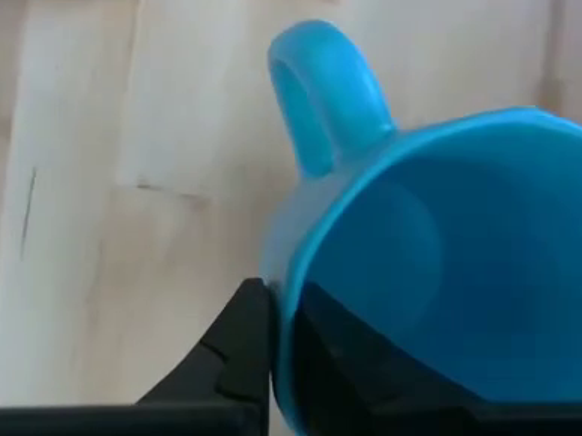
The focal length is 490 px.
* **camera-to-surface at (59, 142) distance:** 20.0 centimetres
* **camera-to-surface at (459, 370) distance:** 14.3 centimetres
* **camera-to-surface at (77, 146) distance:** 20.1 centimetres
* **camera-to-surface at (483, 24) distance:** 23.0 centimetres
* **camera-to-surface at (139, 354) distance:** 20.8 centimetres
* **camera-to-surface at (367, 36) distance:** 22.1 centimetres
